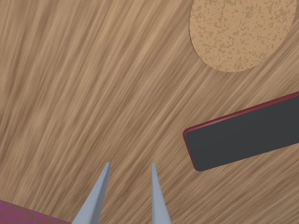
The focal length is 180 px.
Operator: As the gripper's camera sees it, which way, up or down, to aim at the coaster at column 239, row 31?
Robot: Up in the wrist-cam view.
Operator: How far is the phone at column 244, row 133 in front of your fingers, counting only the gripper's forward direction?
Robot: 8.8 cm or so.
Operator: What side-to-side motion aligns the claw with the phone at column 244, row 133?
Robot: Probably 13.4 cm right.
